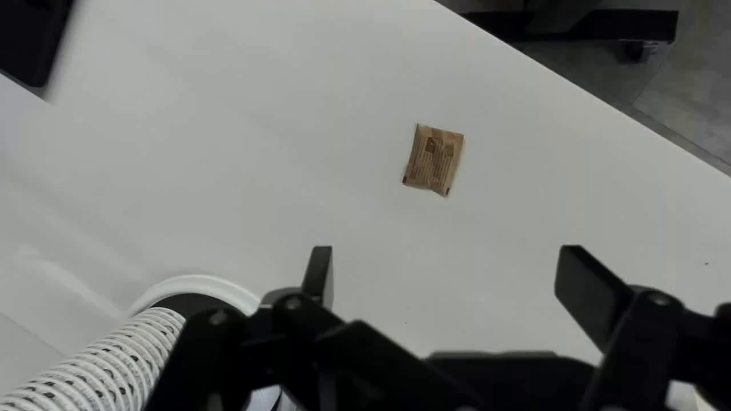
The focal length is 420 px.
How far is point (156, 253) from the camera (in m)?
0.496
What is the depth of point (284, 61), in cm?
43.5
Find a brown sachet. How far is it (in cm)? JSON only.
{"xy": [434, 161], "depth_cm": 42.2}
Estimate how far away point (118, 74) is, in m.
0.470
